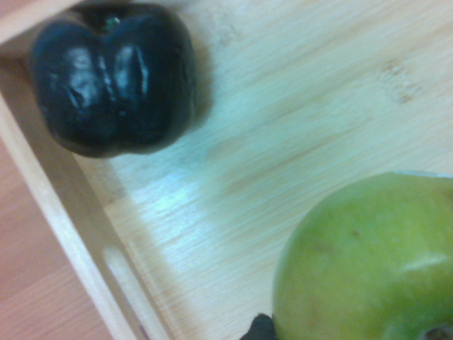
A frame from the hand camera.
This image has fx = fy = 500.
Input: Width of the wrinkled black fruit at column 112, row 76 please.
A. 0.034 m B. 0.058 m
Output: B. 0.058 m
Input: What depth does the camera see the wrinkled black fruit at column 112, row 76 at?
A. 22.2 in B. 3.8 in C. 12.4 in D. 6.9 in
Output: D. 6.9 in
